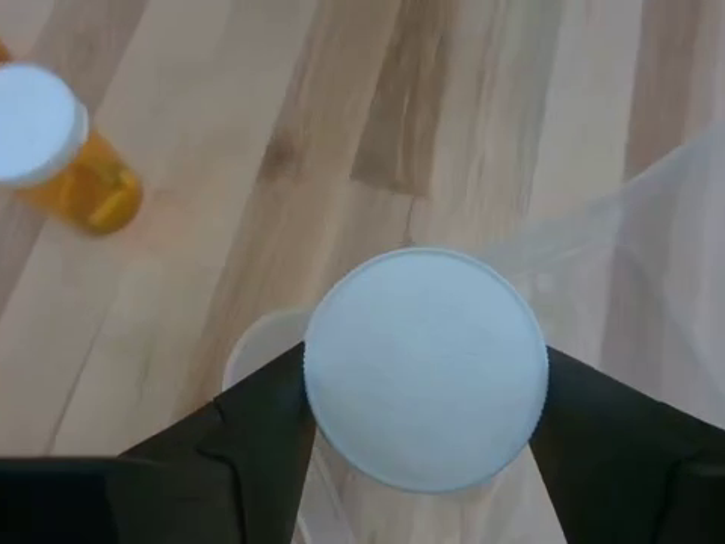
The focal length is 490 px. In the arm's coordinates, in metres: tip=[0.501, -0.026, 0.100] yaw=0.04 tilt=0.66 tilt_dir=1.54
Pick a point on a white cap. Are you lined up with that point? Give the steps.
White cap: at (15, 115)
Going straight down, the gripper lands at: (419, 357)
Error right in the picture: about -0.133 m
Error up in the picture: about 0.086 m
Picture right, in the arm's axes = (cos(yaw), sin(yaw)) = (cos(0.04), sin(0.04)) = (0.999, 0.040)
Picture up, in the arm's axes = (-sin(yaw), cos(yaw)) = (-0.040, 0.999)
Move = error right * picture right + error up * picture up = -0.133 * (0.999, 0.040) + 0.086 * (-0.040, 0.999) = (-0.136, 0.081) m
New position = tip + move = (0.501, -0.026) + (-0.136, 0.081) = (0.365, 0.055) m
Length of the move = sqrt((-0.136)^2 + 0.081^2) = 0.158 m
Lined up (within 0.02 m)? 0.158 >= 0.02, so no
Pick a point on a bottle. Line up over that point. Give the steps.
Bottle: at (70, 174)
Going straight down, the gripper lands at: (419, 357)
Error right in the picture: about -0.118 m
Error up in the picture: about 0.071 m
Picture right, in the arm's axes = (cos(yaw), sin(yaw)) = (cos(0.04), sin(0.04)) = (0.999, 0.040)
Picture up, in the arm's axes = (-sin(yaw), cos(yaw)) = (-0.040, 0.999)
Move = error right * picture right + error up * picture up = -0.118 * (0.999, 0.040) + 0.071 * (-0.040, 0.999) = (-0.121, 0.066) m
New position = tip + move = (0.501, -0.026) + (-0.121, 0.066) = (0.380, 0.040) m
Length of the move = sqrt((-0.121)^2 + 0.066^2) = 0.138 m
Lined up to begin with (within 0.02 m)? 0.138 >= 0.02, so no
